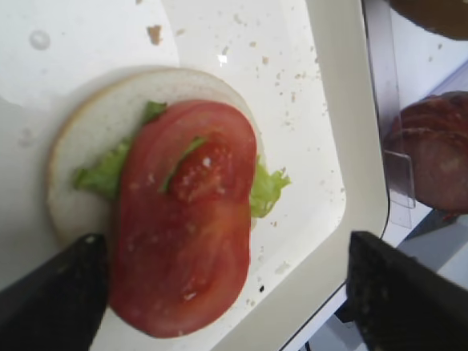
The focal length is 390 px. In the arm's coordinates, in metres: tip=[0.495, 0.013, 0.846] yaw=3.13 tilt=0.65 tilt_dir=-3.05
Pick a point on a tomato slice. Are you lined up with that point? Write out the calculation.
Tomato slice: at (186, 227)
Spot straight below the gripper: (183, 229)
Gap right in the image: about 0.001 m
Gap up in the image: about 0.000 m
Image right, in the arm's axes = (cos(yaw), sin(yaw)) = (cos(3.13), sin(3.13)) = (-1.000, 0.012)
Image up, in the arm's axes = (-sin(yaw), cos(yaw)) = (-0.012, -1.000)
Move = gap right * image right + gap up * image up = 0.001 * (-1.000, 0.012) + 0.000 * (-0.012, -1.000) = (-0.001, 0.000) m
New position = tip + move = (0.495, 0.013) + (-0.001, 0.000) = (0.494, 0.013) m
Distance to move = sqrt((-0.001)^2 + 0.000^2) = 0.001 m
Lined up (within 0.02 m)? 0.001 < 0.02, so yes
